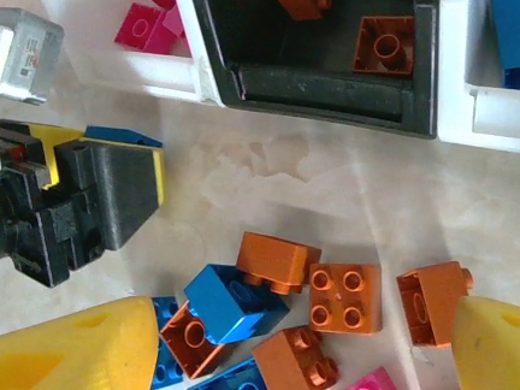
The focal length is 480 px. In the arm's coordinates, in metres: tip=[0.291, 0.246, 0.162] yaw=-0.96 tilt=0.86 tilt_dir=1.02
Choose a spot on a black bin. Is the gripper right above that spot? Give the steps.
Black bin: pixel (326, 89)
Where the gripper would land: (424, 308)
Offset right in the picture ≈ -0.037 m
Offset up in the picture ≈ 0.103 m
Picture right, in the arm's axes = (cos(yaw), sin(yaw)) = (cos(-0.96), sin(-0.96)) = (0.574, -0.819)
Picture up, in the arm's axes = (-sin(yaw), cos(yaw)) = (0.819, 0.574)
Move = offset right × picture right + offset up × picture up = -0.037 × (0.574, -0.819) + 0.103 × (0.819, 0.574) = (0.063, 0.089) m
Target = tip + move = (0.291, 0.246) + (0.063, 0.089) = (0.354, 0.335) m
Length of the move = √(0.063² + 0.089²) = 0.109 m
Lined up (within 0.02 m)? 0.109 ≥ 0.02, so no
